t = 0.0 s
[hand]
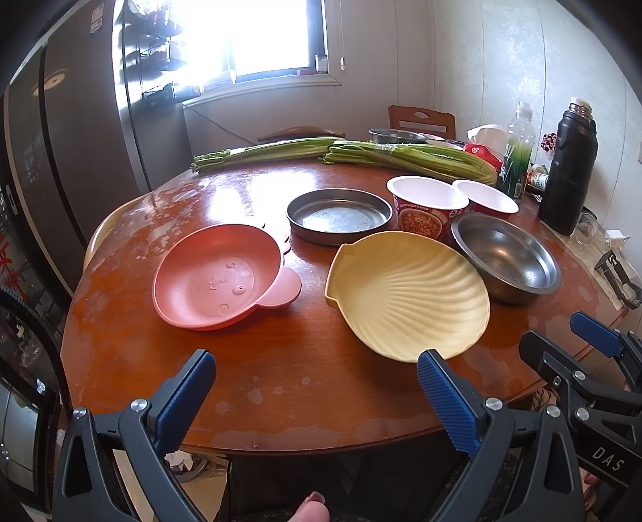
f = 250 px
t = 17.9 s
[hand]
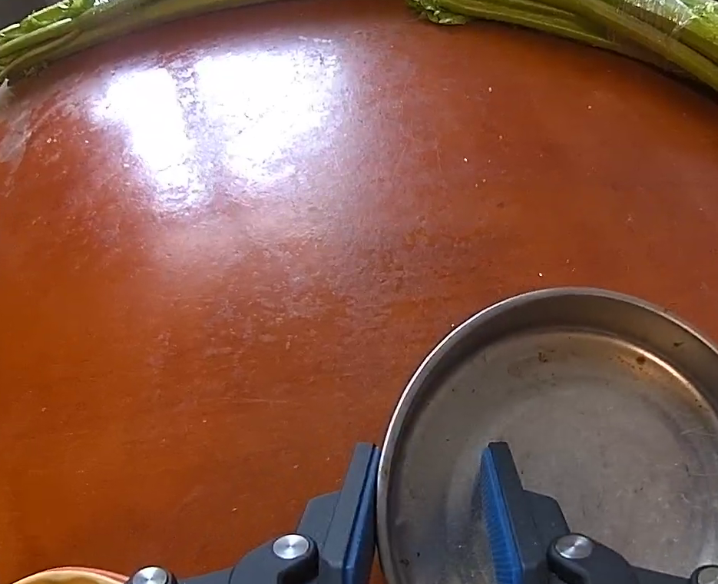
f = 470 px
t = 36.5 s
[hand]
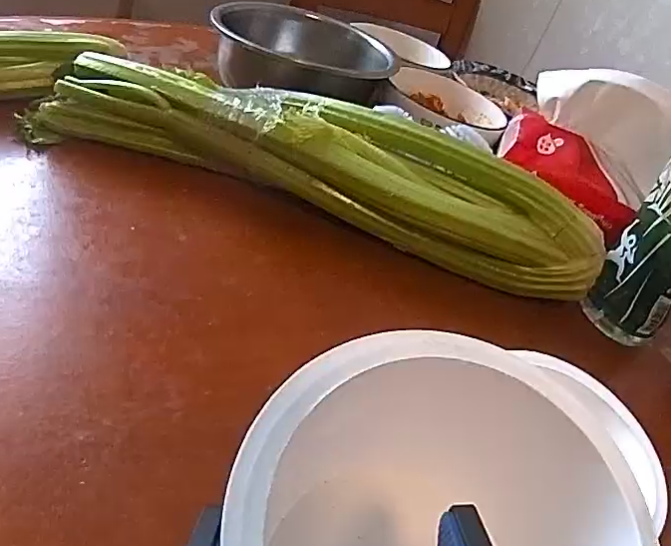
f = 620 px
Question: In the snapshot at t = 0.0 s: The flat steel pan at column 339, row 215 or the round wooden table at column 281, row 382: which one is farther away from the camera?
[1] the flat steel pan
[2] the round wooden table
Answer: [1] the flat steel pan

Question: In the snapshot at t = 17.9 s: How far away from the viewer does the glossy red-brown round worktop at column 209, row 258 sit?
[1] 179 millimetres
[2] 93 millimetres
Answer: [1] 179 millimetres

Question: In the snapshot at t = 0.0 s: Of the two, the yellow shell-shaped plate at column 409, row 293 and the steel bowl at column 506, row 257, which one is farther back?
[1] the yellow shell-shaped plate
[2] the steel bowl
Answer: [2] the steel bowl

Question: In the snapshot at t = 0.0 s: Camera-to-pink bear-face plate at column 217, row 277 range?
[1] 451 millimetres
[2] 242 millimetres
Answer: [2] 242 millimetres

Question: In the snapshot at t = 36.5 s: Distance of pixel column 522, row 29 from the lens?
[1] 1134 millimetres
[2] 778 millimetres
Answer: [1] 1134 millimetres

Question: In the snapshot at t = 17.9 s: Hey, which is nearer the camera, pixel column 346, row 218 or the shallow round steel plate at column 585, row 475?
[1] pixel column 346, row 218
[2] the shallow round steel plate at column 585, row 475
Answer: [2] the shallow round steel plate at column 585, row 475

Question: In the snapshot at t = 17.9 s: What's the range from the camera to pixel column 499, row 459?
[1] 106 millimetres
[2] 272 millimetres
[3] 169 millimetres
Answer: [1] 106 millimetres

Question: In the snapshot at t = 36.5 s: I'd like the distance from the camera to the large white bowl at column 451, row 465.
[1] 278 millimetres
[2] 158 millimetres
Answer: [2] 158 millimetres

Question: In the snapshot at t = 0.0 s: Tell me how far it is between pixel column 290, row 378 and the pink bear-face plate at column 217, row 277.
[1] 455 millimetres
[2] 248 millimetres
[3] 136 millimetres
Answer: [3] 136 millimetres

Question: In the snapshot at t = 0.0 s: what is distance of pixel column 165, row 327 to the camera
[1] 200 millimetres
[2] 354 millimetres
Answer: [1] 200 millimetres

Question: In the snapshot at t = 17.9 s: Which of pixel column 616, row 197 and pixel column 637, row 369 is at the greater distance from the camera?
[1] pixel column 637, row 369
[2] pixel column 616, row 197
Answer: [2] pixel column 616, row 197

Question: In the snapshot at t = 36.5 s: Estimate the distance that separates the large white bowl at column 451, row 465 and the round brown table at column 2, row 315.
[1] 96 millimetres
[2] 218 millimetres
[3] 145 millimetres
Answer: [2] 218 millimetres

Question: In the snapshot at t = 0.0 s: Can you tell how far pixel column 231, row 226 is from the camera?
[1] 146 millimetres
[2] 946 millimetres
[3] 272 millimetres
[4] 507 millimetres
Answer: [3] 272 millimetres

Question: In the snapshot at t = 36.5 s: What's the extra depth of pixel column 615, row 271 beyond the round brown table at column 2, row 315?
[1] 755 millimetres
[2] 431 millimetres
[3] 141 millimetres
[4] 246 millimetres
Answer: [3] 141 millimetres

